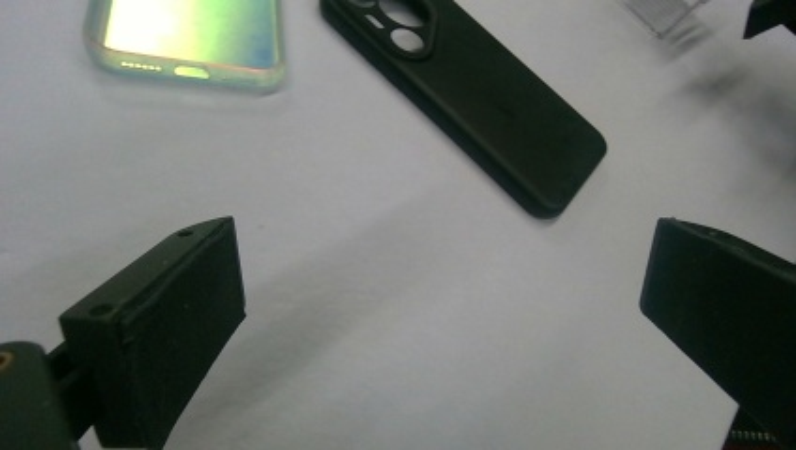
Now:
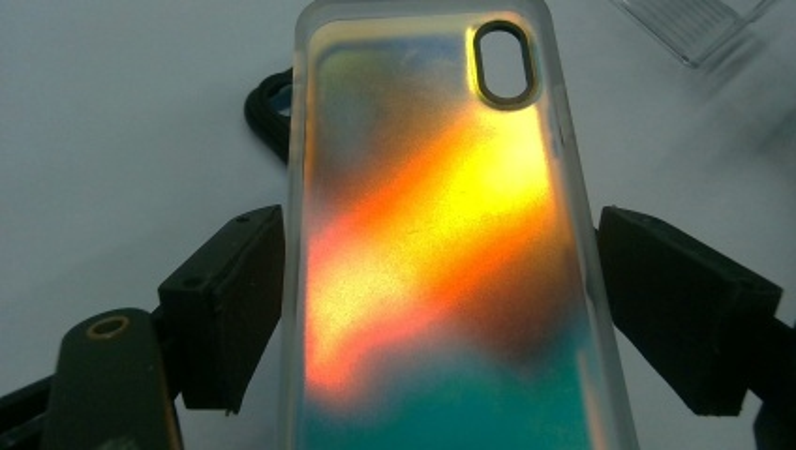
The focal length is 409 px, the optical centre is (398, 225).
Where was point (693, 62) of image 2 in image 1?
[659, 34]
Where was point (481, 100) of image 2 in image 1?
out of view
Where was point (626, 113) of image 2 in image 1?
[608, 60]
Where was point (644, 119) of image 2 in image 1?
[623, 66]
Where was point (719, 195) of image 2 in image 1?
[680, 127]
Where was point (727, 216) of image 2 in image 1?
[685, 142]
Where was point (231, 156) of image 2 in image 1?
[308, 35]
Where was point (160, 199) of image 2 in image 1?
[255, 55]
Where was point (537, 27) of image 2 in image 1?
out of view
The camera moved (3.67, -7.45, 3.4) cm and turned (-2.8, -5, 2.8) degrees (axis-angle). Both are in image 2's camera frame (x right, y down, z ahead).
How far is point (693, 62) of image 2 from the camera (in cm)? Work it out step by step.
Same point in image 1: (659, 34)
Lens distortion: small
Without the rotation = (659, 34) rotated by (2.8, 5, -2.8) degrees = (709, -19)
Parallax in y = -19 - 62 = -81 px
Pixels from centre = -19 - 225 = -244 px
Depth = (focal length * move down - pixels from centre * move ahead) / parallax = (409 * (-7.45) - (-244) * 3.4) / (-81) = (-3047.05 - (-829.6)) / (-81) = -2217.45 / (-81) = 27.4 cm
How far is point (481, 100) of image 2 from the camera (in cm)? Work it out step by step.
Same point in image 1: out of view, so can't triangulate
Depth by eye ~ 9.8 cm
